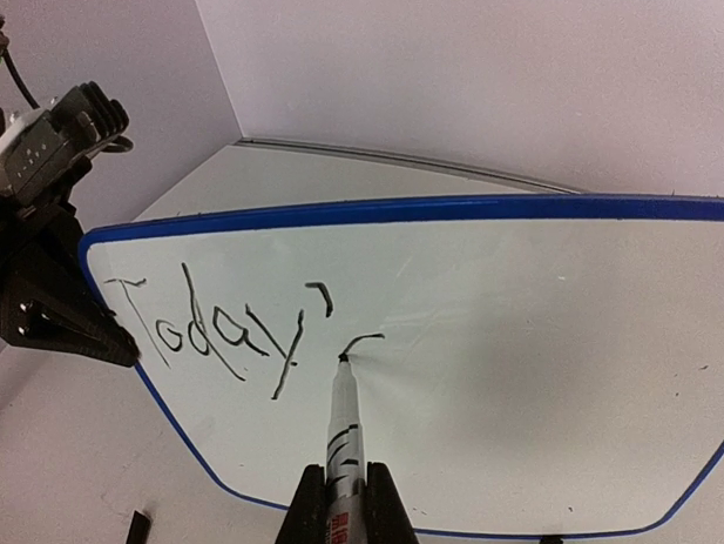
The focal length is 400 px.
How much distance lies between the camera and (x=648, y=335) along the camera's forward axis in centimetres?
11.8

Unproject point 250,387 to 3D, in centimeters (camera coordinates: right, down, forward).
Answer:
(-5.0, 5.2, 17.1)

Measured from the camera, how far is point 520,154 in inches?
19.33

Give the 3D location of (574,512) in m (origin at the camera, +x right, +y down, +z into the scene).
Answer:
(0.123, 0.137, 0.182)

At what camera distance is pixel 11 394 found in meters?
0.37

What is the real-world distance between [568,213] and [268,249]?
9.3cm

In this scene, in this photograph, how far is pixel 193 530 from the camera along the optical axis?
0.25 m

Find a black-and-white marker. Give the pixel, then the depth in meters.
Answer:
(343,450), 0.099 meters

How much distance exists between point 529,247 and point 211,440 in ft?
0.64

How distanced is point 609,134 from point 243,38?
1.899 feet

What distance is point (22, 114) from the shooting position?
0.10 m

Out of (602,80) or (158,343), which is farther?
(602,80)

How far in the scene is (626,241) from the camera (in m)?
0.10

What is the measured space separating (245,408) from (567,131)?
46.2cm

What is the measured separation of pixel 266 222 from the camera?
0.407ft

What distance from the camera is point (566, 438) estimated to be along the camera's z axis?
0.15 m

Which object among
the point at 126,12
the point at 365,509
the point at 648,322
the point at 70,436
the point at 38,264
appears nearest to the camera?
the point at 365,509

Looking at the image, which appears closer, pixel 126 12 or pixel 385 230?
pixel 385 230
